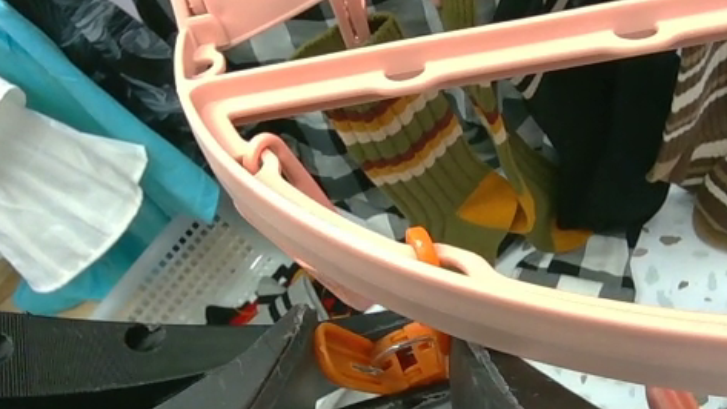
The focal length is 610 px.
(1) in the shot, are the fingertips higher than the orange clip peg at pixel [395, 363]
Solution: Yes.
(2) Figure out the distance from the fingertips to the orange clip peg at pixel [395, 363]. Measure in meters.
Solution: About 0.012 meters.
